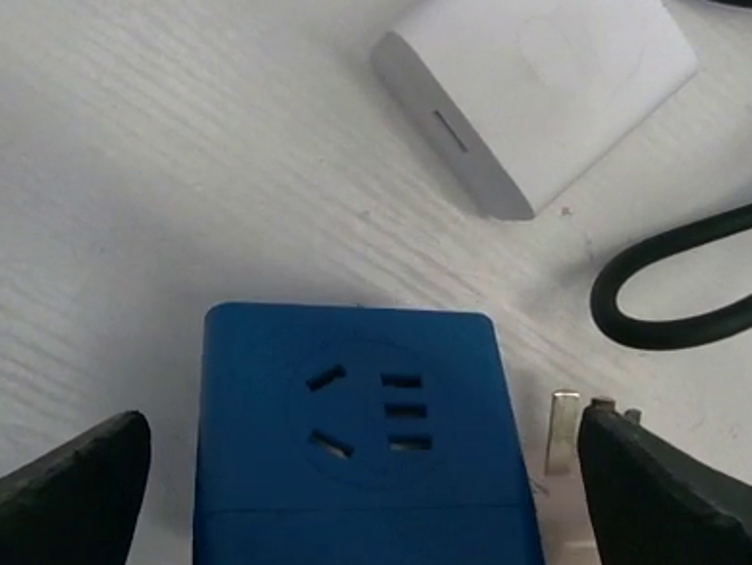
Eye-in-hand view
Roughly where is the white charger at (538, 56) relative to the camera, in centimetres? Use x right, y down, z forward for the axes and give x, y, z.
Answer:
(2.9, -5.4, 16.7)
